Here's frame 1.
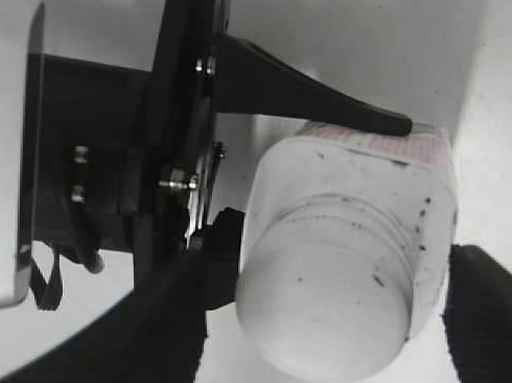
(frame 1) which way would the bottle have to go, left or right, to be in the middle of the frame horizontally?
left

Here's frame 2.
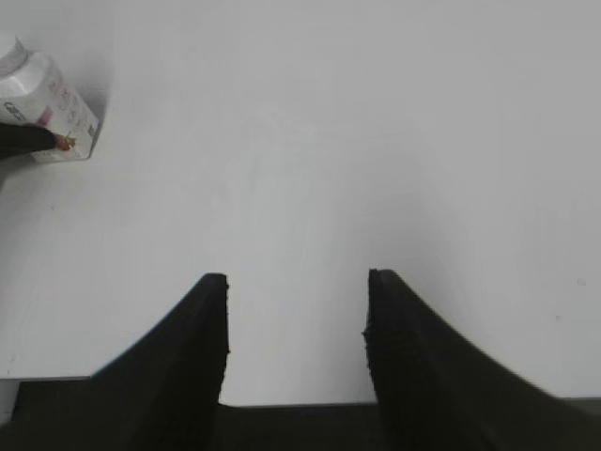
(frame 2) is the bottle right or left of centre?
left

